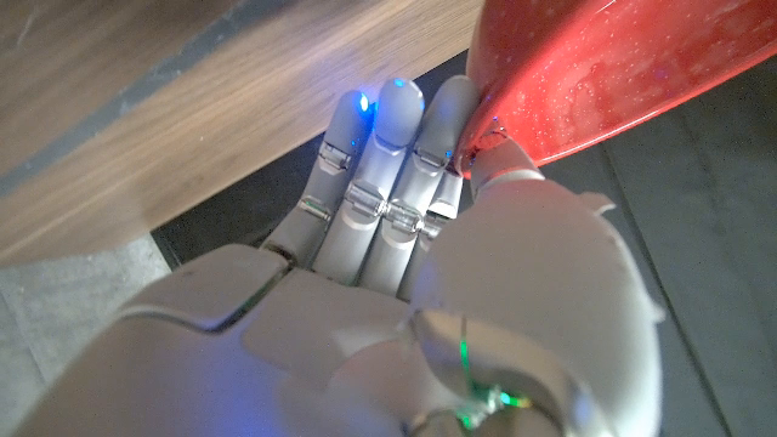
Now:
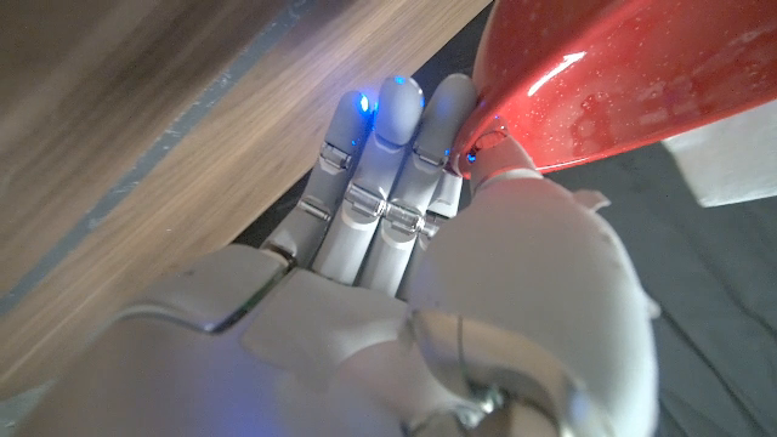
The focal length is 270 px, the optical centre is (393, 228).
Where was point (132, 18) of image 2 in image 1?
out of view
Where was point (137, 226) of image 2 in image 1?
[171, 125]
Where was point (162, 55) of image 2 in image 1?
out of view
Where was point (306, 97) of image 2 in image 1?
[385, 21]
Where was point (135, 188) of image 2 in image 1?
[176, 79]
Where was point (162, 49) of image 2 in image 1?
out of view
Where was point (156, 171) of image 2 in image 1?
[202, 64]
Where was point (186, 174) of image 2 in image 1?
[234, 78]
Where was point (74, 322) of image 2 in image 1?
[92, 210]
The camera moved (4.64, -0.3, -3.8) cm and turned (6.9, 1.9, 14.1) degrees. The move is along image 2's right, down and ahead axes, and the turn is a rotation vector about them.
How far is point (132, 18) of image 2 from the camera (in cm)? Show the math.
In image 1: out of view, so can't triangulate
Estimated depth: about 16.0 cm
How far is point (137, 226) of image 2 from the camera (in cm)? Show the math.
In image 1: (171, 125)
Lens distortion: small, but non-square pixels can throw off triangulation
Estimated depth: about 30.1 cm
